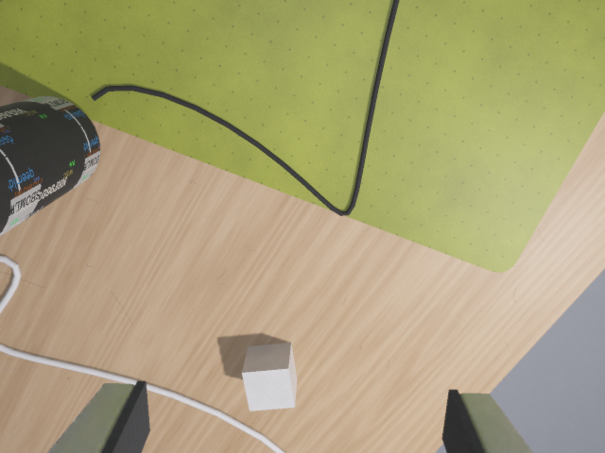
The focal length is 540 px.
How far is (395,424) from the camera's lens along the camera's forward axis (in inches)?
14.86

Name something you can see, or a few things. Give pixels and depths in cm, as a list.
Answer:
- cube (269, 377): 33.2 cm

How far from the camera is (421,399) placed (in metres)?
0.369

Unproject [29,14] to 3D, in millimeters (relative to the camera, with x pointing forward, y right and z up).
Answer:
(289, -146, 114)

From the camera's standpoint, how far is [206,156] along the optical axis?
312mm

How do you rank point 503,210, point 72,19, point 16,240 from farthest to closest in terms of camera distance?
point 16,240 → point 503,210 → point 72,19

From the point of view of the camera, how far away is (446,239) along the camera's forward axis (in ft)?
1.066

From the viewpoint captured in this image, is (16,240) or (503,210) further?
(16,240)

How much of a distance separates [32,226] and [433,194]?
0.808 feet

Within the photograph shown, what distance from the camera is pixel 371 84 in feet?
0.967

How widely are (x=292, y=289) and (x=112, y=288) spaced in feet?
0.382

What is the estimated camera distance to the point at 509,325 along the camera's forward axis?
0.347 m

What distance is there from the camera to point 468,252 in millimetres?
327

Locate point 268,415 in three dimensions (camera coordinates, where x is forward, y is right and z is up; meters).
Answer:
(0.379, -0.024, -0.134)

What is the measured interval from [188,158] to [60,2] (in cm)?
10.5

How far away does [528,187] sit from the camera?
1.023 feet

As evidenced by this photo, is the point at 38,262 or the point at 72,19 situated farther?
the point at 38,262

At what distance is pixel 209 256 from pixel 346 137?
11.3cm
